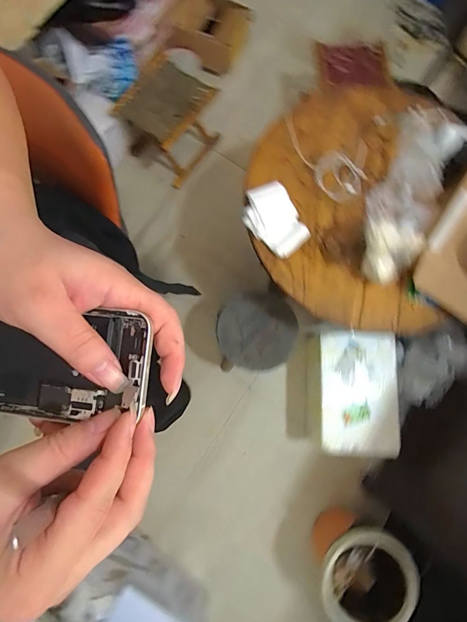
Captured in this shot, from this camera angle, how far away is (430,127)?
945mm

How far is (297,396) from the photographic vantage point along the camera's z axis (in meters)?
1.350

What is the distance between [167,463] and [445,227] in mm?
1311

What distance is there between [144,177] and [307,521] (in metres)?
1.588

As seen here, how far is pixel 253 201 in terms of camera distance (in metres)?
0.901

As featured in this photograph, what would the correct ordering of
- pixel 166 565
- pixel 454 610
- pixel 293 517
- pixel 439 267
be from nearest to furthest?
1. pixel 439 267
2. pixel 454 610
3. pixel 166 565
4. pixel 293 517

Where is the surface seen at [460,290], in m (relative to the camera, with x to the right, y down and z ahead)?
(0.560, -0.052, 0.814)

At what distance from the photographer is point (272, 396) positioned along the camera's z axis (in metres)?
1.339

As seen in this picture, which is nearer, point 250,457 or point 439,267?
point 439,267

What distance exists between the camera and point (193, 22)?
1527 mm

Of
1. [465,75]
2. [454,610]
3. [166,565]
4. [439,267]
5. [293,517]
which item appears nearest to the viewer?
[439,267]

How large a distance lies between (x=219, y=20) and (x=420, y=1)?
1010 millimetres

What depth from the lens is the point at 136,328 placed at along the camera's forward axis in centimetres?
20.5

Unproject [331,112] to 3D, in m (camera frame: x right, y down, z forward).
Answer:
(0.301, -0.608, 1.007)

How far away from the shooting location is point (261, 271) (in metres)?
1.357

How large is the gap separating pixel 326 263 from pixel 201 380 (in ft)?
2.546

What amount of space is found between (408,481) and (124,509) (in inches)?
50.47

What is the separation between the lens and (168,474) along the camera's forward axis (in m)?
1.360

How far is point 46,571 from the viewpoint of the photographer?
0.484 feet

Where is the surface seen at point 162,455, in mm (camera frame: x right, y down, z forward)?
(-299, 608, 1384)

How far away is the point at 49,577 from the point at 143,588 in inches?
44.04

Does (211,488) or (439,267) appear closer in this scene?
(439,267)
